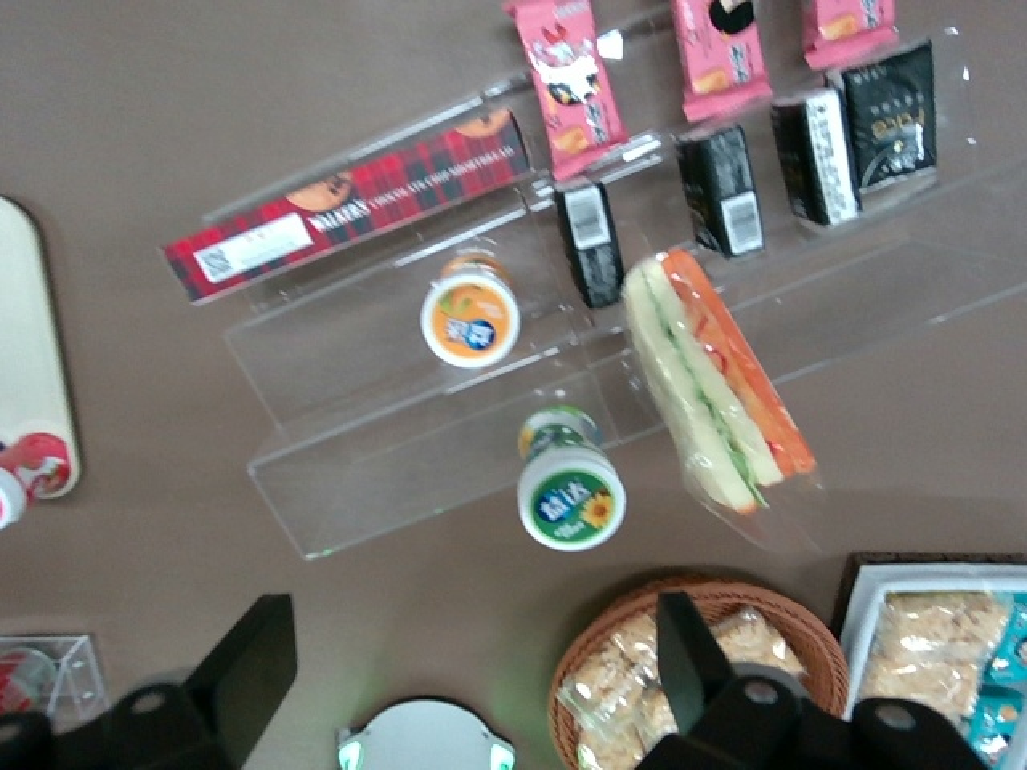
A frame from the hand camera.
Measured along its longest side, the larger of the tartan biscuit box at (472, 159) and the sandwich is the tartan biscuit box.
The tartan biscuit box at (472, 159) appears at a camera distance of 373 mm.
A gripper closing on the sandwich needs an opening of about 58 mm.
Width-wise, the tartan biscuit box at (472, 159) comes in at 41 mm.
